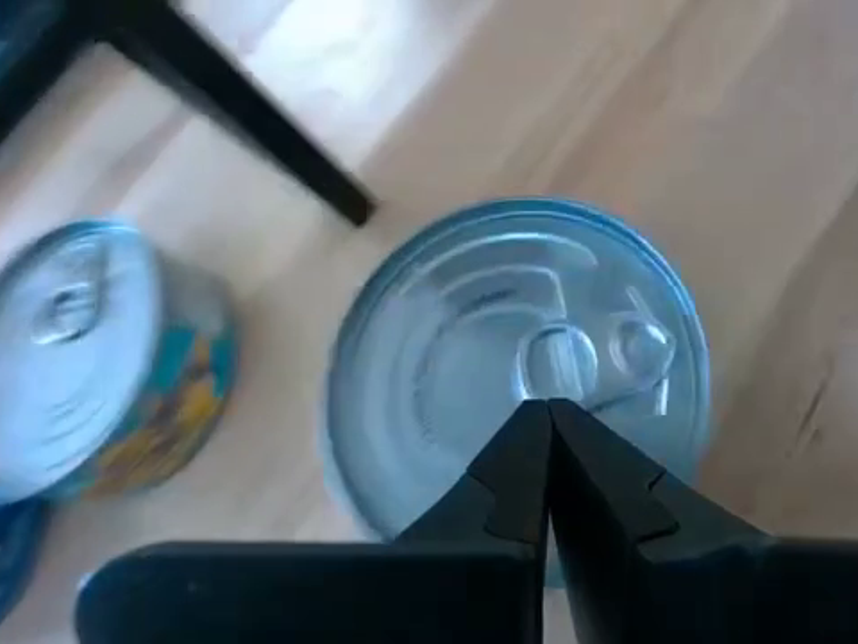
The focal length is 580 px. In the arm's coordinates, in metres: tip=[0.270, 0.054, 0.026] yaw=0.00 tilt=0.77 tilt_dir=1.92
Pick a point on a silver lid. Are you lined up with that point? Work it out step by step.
Silver lid: at (59, 338)
Going straight down, the gripper lands at: (590, 459)
Offset right in the image ≈ -0.152 m
Offset up in the image ≈ 0.037 m
Image right, in the arm's axes = (cos(yaw), sin(yaw)) = (cos(0.00), sin(0.00)) = (1.000, 0.000)
Image up, in the arm's axes = (-sin(yaw), cos(yaw)) = (0.000, 1.000)
Move = offset right × image right + offset up × image up = -0.152 × (1.000, 0.000) + 0.037 × (0.000, 1.000) = (-0.152, 0.037) m
Target = tip + move = (0.270, 0.054) + (-0.152, 0.037) = (0.118, 0.091) m
Distance to move = √((-0.152)² + 0.037²) = 0.156 m
Lined up (within 0.02 m)? 0.156 ≥ 0.02, so no
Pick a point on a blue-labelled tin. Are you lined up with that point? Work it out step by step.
Blue-labelled tin: at (524, 305)
Going straight down, the gripper lands at: (590, 459)
Offset right in the image ≈ -0.010 m
Offset up in the image ≈ 0.034 m
Image right, in the arm's axes = (cos(yaw), sin(yaw)) = (cos(0.00), sin(0.00)) = (1.000, 0.000)
Image up, in the arm's axes = (-sin(yaw), cos(yaw)) = (0.000, 1.000)
Move = offset right × image right + offset up × image up = -0.010 × (1.000, 0.000) + 0.034 × (0.000, 1.000) = (-0.010, 0.034) m
Target = tip + move = (0.270, 0.054) + (-0.010, 0.034) = (0.260, 0.088) m
Distance to move = √((-0.010)² + 0.034²) = 0.035 m
Lined up (within 0.02 m)? 0.035 ≥ 0.02, so no
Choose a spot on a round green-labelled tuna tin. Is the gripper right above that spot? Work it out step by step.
Round green-labelled tuna tin: at (95, 355)
Going straight down, the gripper lands at: (590, 459)
Offset right in the image ≈ -0.136 m
Offset up in the image ≈ 0.031 m
Image right, in the arm's axes = (cos(yaw), sin(yaw)) = (cos(0.00), sin(0.00)) = (1.000, 0.000)
Image up, in the arm's axes = (-sin(yaw), cos(yaw)) = (0.000, 1.000)
Move = offset right × image right + offset up × image up = -0.136 × (1.000, 0.000) + 0.031 × (0.000, 1.000) = (-0.136, 0.031) m
Target = tip + move = (0.270, 0.054) + (-0.136, 0.031) = (0.134, 0.085) m
Distance to move = √((-0.136)² + 0.031²) = 0.139 m
Lined up (within 0.02 m)? 0.139 ≥ 0.02, so no
